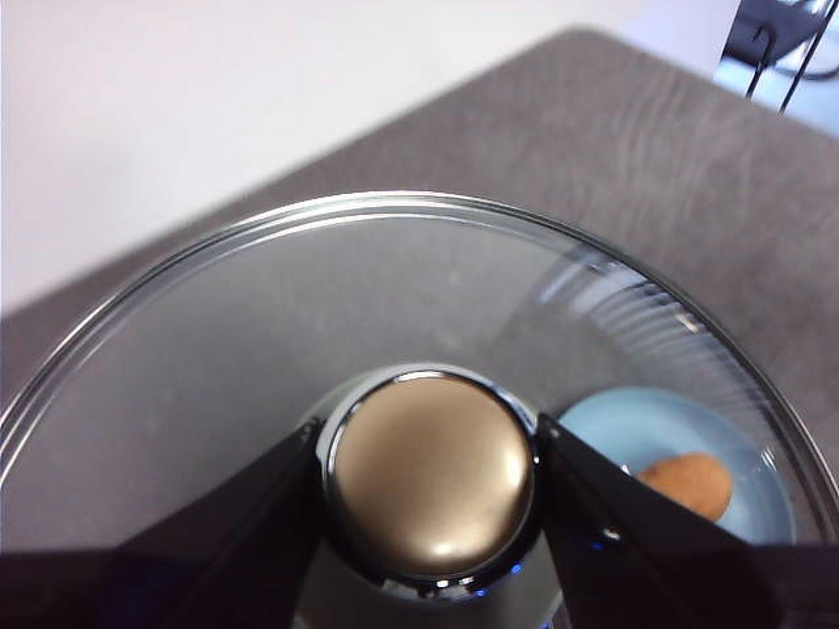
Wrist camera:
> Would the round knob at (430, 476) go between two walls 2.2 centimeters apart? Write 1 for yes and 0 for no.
0
